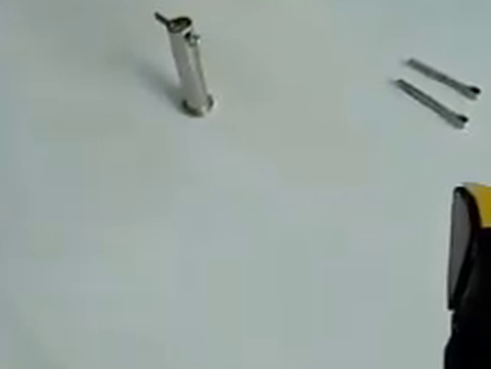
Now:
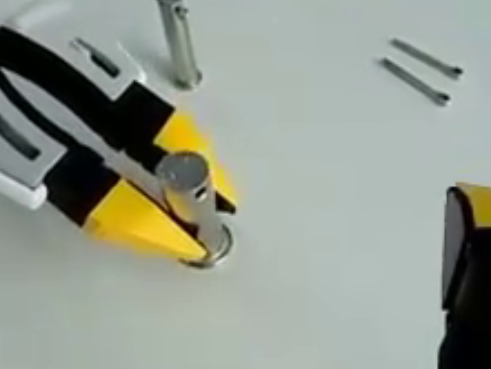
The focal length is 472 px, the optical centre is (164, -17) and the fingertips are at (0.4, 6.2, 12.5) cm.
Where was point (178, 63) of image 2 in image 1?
[189, 90]
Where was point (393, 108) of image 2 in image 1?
[408, 130]
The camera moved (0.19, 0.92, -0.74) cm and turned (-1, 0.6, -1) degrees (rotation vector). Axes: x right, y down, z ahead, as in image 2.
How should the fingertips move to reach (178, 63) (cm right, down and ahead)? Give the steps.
In image 1: (189, 90)
Lens distortion: small
With the camera's turn undone = (189, 90) rotated by (1, -0.6, 1) degrees = (182, 82)
Parallax in y = 82 - 63 = 19 px
Pixels from centre = 82 - (-17) = 99 px
Depth = (focal length * move down - pixels from centre * move ahead) / parallax = (472 * 0.92 - 99 * (-0.74)) / 19 = (434.24 - (-73.26)) / 19 = 507.5 / 19 = 26.7 cm
Right of the camera = (x - centre x) * depth / focal length = (178 - 164) * 26.7 / 472 = 0.8 cm
Down from the camera = (y - centre y) * depth / focal length = (63 - (-17)) * 26.7 / 472 = 4.5 cm
From the fingertips = (right, down, depth) - fingertips = (0.8, 4.5, 26.7) - (0.4, 6.2, 12.5) = (0.4, -1.7, 14.2) cm
Would the fingertips close on that exact spot? no
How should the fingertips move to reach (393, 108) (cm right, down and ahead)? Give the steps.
In image 1: (408, 130)
Lens distortion: too large to triangulate
Estimated depth: about 23.4 cm
Right of the camera: about 12.7 cm
Down from the camera: about 6.9 cm
From the fingertips = (right, down, depth) - fingertips = (12.7, 6.9, 23.4) - (0.4, 6.2, 12.5) = (12.3, 0.7, 10.9) cm
Would the fingertips close on that exact spot? no
